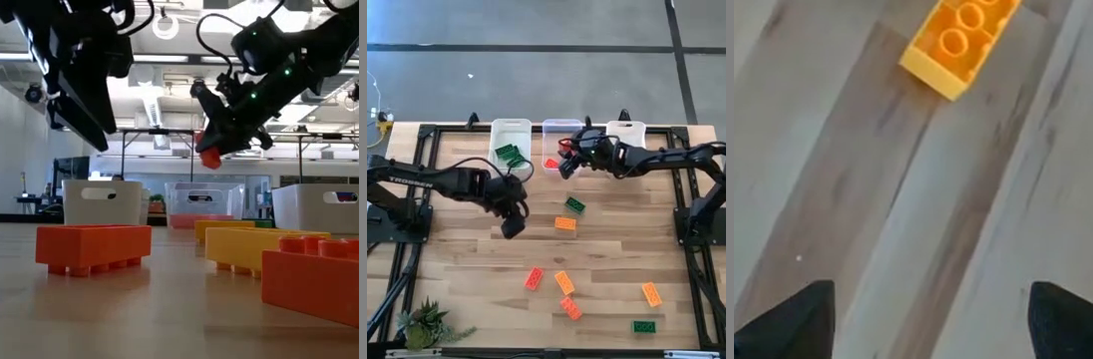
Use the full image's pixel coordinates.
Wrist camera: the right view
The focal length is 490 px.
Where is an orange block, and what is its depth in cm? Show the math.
Position in the image: (966, 22)
Opposite edges: (935, 2), (995, 42)
Apparent size = √((995 - 935)² + (42 - 2)²) = 72 px
Real size ≈ 3.3 cm
Depth = focal length × real size / apparent size = 490 × 3.3 / 72 = 22.5 cm
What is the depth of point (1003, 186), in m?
0.24
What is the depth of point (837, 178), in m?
0.22
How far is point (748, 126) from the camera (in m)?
0.21
